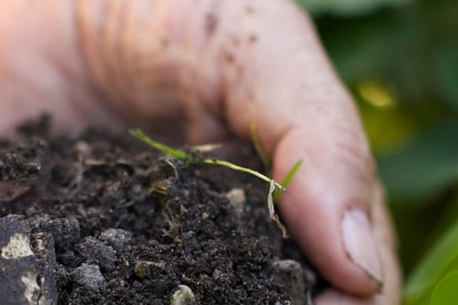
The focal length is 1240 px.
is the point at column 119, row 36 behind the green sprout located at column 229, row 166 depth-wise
Yes
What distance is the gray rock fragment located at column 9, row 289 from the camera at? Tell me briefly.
266 millimeters.
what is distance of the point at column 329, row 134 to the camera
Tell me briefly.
327 millimeters, roughly.
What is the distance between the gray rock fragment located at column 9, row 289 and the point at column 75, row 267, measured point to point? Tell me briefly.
approx 23 millimeters
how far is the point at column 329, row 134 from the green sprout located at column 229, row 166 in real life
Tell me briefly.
40 millimeters
